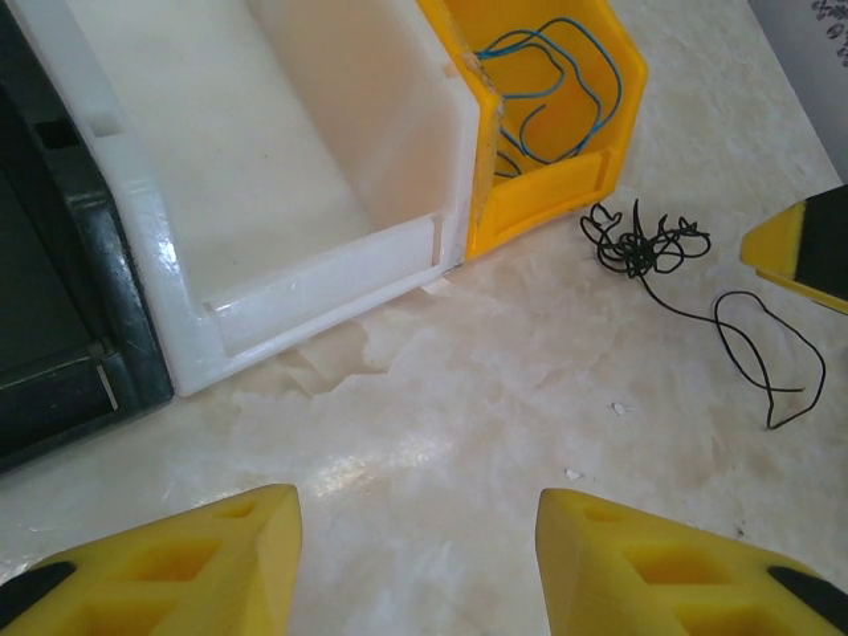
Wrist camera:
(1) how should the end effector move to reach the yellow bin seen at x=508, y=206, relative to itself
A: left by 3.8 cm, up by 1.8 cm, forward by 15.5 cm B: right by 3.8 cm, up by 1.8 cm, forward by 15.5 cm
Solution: B
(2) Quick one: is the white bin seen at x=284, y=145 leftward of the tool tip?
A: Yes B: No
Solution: A
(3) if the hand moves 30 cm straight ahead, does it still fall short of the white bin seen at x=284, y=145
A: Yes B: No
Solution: B
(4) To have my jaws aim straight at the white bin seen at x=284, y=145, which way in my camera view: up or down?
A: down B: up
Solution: B
